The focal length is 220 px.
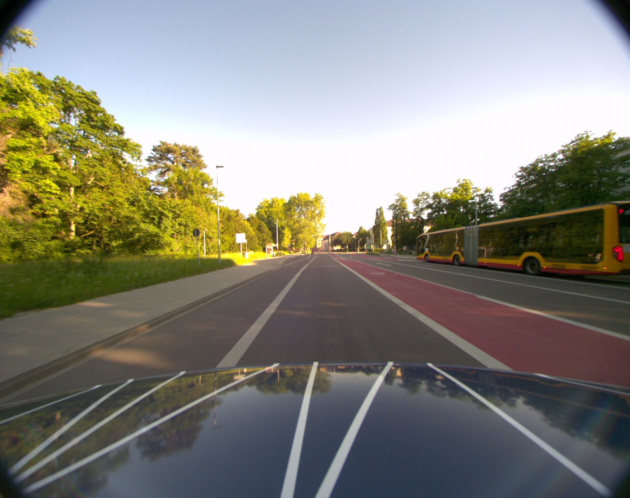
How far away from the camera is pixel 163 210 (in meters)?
26.4

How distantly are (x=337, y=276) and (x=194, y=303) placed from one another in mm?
7688

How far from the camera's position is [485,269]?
55.7 feet

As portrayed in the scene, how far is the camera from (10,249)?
1646cm

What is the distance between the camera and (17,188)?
1834cm

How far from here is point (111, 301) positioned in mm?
7321

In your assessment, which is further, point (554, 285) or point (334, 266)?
point (334, 266)

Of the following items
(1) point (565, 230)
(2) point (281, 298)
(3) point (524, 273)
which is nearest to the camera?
(2) point (281, 298)

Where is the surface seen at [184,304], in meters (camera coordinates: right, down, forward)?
(-4.06, 1.64, 6.83)

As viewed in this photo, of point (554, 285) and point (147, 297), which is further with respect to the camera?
point (554, 285)

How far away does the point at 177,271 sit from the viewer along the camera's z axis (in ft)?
40.6

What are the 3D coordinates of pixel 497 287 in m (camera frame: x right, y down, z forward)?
(7.21, 1.44, 8.81)

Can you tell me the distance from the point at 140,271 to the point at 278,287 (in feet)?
21.9

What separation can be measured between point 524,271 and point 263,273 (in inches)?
607

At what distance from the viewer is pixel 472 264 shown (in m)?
16.6

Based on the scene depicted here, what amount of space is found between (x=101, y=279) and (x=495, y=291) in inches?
571

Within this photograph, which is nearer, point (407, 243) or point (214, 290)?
point (214, 290)

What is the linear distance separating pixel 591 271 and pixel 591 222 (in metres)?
2.03

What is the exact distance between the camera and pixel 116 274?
9.77 meters

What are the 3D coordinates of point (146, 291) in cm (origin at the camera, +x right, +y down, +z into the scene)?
(-699, 163, 910)

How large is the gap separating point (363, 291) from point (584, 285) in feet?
32.6

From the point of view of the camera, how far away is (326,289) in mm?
9091

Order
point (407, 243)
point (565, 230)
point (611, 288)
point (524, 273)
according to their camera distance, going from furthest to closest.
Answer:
point (407, 243) > point (524, 273) > point (565, 230) > point (611, 288)
